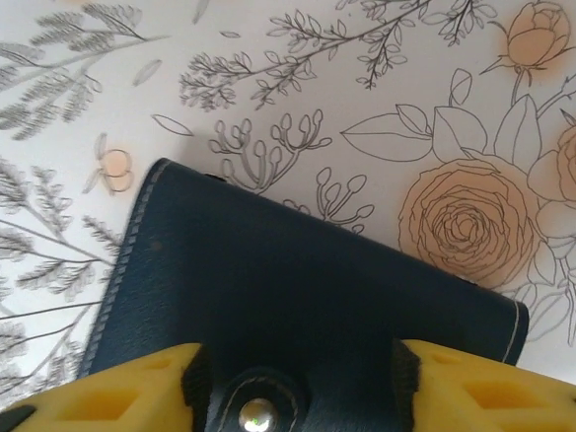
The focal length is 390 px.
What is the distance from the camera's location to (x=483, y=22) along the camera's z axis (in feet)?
0.351

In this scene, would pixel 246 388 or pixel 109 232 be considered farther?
pixel 109 232

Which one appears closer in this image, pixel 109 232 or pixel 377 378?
pixel 377 378

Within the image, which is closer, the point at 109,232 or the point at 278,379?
the point at 278,379

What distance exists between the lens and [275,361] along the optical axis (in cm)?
10.0

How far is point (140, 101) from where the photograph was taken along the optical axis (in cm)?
12.0

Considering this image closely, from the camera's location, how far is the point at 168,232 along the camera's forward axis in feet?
0.336

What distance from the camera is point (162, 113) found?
119 mm

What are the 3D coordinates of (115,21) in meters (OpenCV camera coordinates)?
(-0.054, -0.061, 0.121)

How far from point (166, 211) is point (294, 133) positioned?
43 mm

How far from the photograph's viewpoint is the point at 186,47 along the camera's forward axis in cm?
11.8

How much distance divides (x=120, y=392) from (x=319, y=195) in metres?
0.070

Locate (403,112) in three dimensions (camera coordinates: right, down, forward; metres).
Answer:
(0.034, -0.030, 0.110)

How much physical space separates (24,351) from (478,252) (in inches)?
5.73

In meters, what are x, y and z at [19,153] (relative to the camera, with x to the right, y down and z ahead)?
(-0.087, -0.020, 0.126)

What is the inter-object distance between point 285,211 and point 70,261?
0.074 metres

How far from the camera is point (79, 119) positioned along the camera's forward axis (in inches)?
4.83

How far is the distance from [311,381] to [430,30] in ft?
0.337

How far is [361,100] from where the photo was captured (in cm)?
11.2

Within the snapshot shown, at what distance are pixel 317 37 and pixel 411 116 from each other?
0.036 metres

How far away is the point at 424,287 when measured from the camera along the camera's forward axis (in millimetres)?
96
